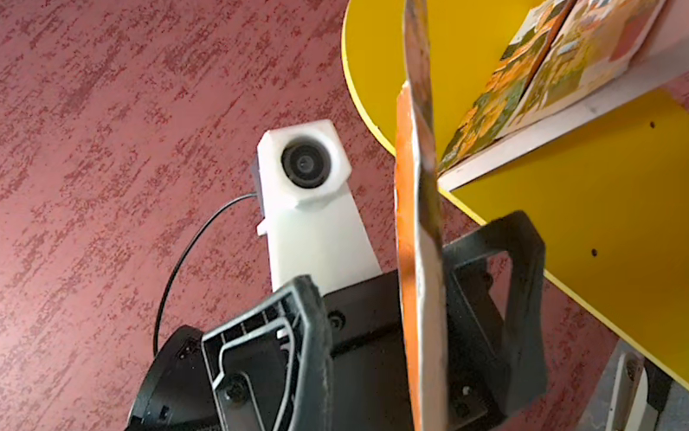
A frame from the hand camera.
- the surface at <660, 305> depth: 0.452 m
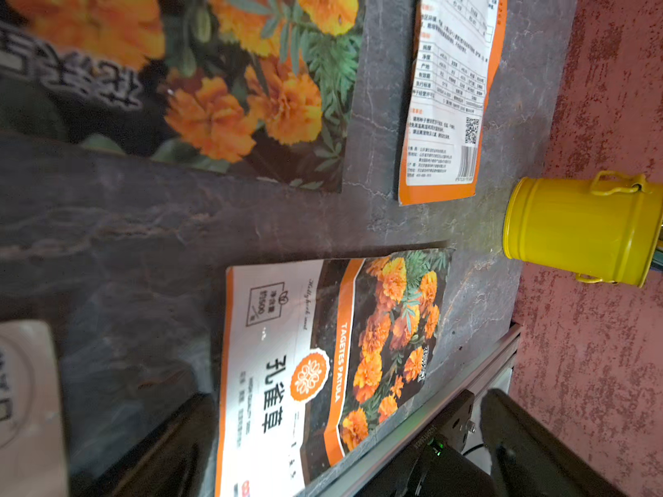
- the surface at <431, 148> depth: 0.169 m
